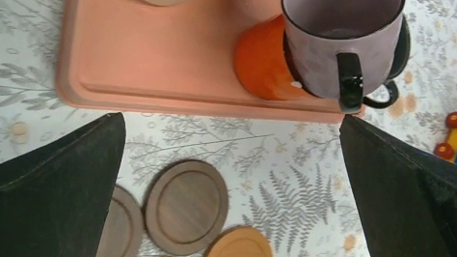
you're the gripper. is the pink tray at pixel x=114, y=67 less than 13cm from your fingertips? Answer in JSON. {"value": false}
